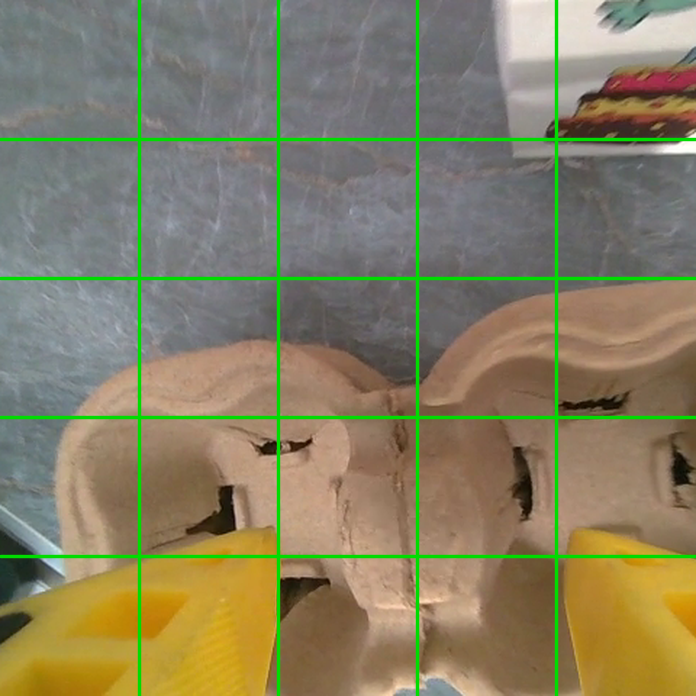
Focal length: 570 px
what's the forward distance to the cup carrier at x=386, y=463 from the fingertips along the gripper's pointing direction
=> about 4.2 centimetres
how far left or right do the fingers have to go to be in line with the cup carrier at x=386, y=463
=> 0.9 centimetres to the left
